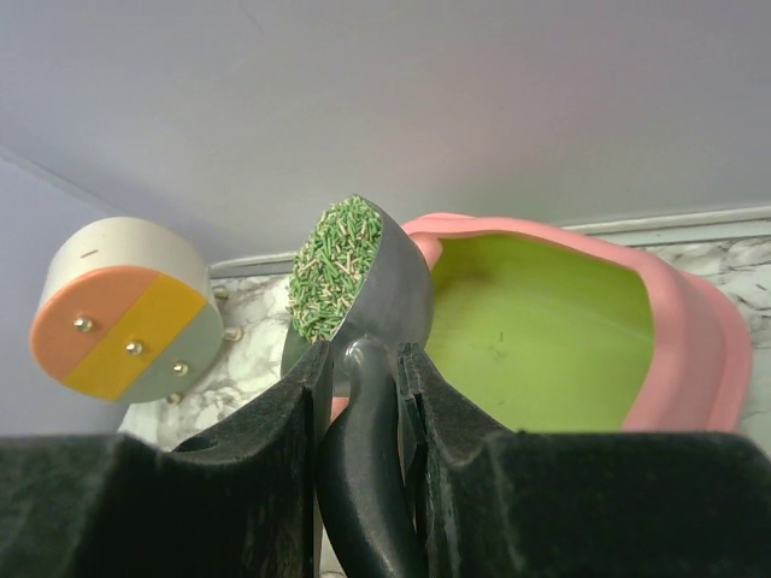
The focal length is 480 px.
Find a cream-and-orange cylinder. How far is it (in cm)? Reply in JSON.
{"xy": [127, 325], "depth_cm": 65.1}
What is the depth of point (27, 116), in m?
0.651
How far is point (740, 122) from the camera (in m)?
0.344
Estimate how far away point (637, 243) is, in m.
0.449
